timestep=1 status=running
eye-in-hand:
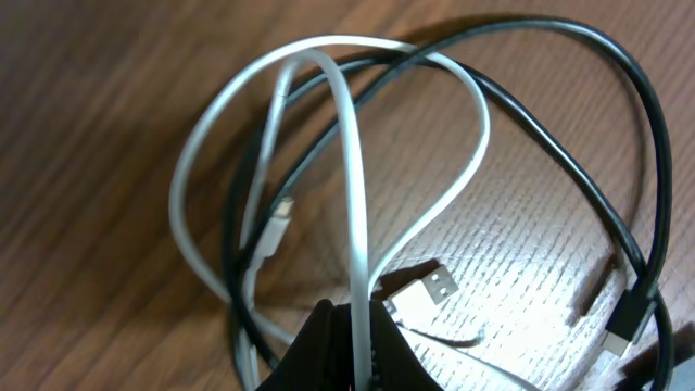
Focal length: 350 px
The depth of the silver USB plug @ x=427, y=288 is 14 cm.
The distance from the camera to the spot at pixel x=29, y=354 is 13 cm.
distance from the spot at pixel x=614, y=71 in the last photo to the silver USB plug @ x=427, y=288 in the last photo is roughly 12 cm
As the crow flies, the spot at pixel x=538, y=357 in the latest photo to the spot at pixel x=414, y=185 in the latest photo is 9 cm.
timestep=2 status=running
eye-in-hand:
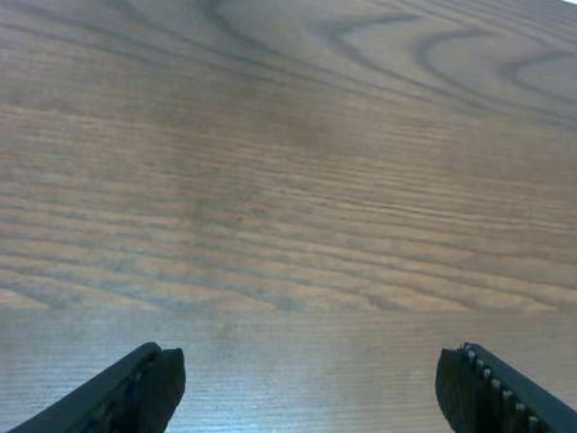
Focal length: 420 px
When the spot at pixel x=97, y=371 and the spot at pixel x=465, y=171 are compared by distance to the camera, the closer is the spot at pixel x=97, y=371.
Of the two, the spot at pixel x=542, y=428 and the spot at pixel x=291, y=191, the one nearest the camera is the spot at pixel x=542, y=428.
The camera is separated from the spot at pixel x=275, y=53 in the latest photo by 37 cm.
